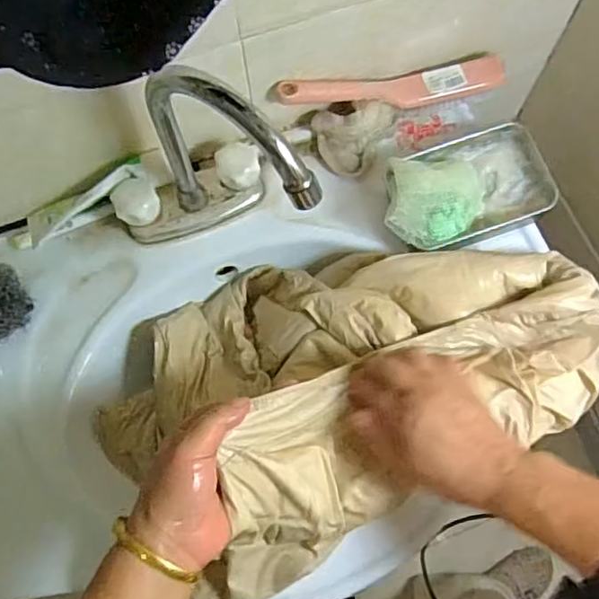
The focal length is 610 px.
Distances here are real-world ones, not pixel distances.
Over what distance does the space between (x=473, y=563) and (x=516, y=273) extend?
88.7 centimetres

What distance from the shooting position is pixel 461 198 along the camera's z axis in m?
0.551

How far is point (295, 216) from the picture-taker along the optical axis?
62.0 cm

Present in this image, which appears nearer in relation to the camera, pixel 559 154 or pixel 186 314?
pixel 186 314

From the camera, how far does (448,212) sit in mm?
559

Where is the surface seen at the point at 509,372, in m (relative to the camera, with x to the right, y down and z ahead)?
(0.169, 0.058, 0.484)

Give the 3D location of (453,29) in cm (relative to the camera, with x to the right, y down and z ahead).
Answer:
(15.1, -26.3, 59.7)

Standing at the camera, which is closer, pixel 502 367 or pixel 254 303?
pixel 502 367

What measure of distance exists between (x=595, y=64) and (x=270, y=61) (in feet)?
1.231

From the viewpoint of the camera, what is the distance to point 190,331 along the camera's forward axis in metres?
0.604

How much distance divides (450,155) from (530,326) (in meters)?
0.186

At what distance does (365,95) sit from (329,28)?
9.1 cm

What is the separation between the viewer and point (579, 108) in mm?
713

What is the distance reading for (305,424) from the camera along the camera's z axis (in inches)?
17.82

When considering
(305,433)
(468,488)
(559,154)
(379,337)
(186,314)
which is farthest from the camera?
(559,154)

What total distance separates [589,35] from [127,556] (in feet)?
2.195

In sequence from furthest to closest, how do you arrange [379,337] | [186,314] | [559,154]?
[559,154], [186,314], [379,337]

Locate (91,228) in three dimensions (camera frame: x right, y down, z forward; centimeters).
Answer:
(-20.6, -7.0, 62.0)

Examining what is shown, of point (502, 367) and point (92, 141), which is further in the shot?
point (92, 141)

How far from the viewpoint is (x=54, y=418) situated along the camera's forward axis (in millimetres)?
556

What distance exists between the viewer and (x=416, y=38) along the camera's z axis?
0.581 meters

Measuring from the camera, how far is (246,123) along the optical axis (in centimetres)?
40.2

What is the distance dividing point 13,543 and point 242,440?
0.252m
